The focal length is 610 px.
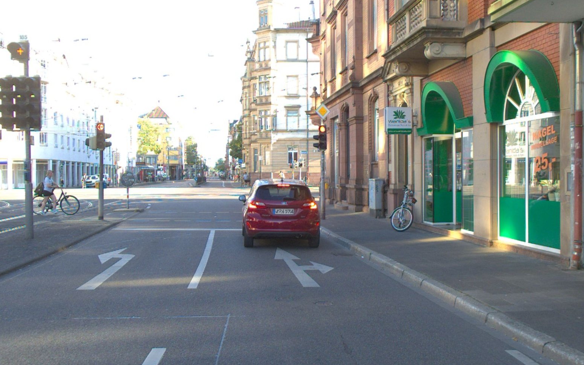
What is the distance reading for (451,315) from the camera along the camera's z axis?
6906mm

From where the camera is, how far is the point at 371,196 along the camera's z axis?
20.8 m

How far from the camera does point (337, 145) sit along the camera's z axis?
1132 inches

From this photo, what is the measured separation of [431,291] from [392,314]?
165cm

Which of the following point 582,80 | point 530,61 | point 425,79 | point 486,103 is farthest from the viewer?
point 425,79

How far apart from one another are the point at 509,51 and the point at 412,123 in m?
6.00

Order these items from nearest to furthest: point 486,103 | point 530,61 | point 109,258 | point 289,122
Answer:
point 530,61 → point 109,258 → point 486,103 → point 289,122

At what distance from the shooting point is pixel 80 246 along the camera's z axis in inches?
510

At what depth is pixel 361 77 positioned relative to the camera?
77.1ft

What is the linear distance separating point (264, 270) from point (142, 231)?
7480 millimetres

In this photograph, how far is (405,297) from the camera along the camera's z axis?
7924mm

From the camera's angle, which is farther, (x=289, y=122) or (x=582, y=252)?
(x=289, y=122)

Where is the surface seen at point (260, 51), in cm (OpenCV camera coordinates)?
(-370, -1481, 7212)

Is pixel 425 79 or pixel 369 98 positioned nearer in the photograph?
pixel 425 79

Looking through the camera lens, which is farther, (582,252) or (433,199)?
(433,199)

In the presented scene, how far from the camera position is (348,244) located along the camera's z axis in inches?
546

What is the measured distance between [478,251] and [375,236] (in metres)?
3.64

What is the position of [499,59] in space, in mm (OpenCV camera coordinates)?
(3848, -2173, 11141)

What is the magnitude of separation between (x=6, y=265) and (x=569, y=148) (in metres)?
9.23

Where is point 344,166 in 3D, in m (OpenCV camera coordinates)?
(2.29, -0.66, 26.31)

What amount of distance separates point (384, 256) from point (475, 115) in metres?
3.99

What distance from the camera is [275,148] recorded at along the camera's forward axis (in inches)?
2822

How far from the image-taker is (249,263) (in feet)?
35.8
